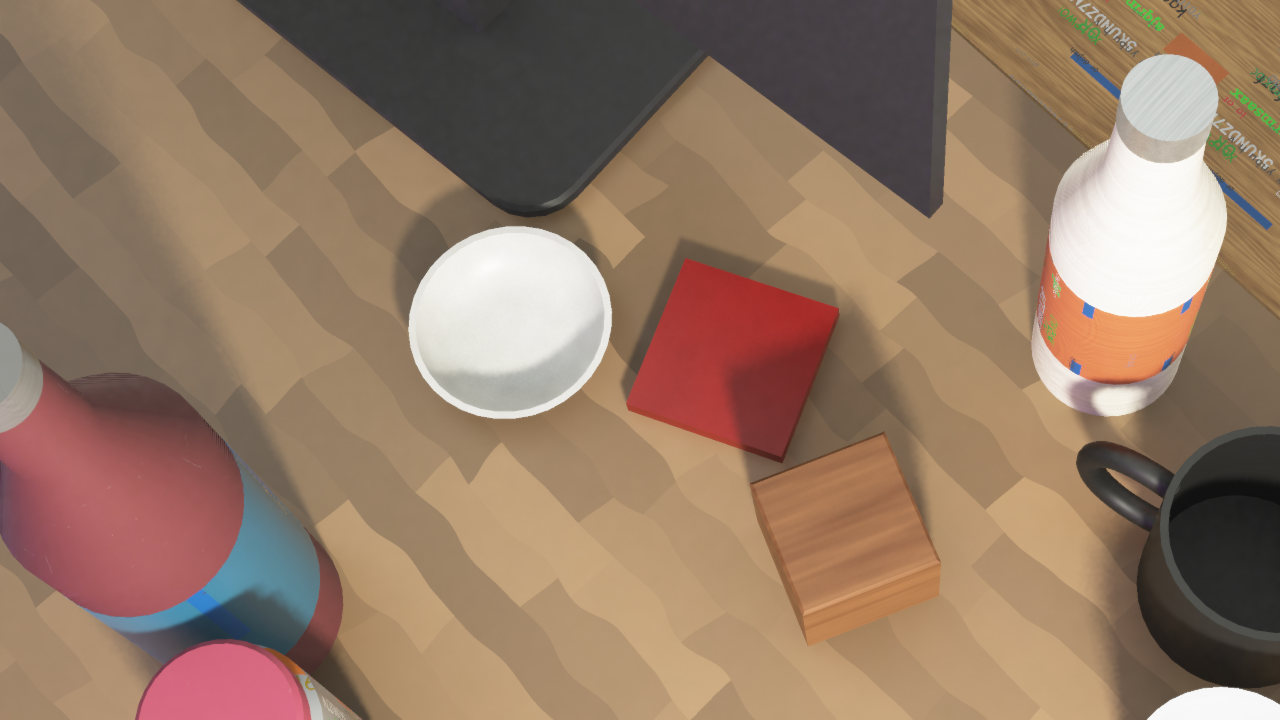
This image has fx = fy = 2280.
* **the surface at (116, 326) distance from lens:** 97.8 cm
* **the mug located at (1206, 551) distance from lens:** 89.2 cm
* **the surface at (458, 400) distance from lens:** 92.8 cm
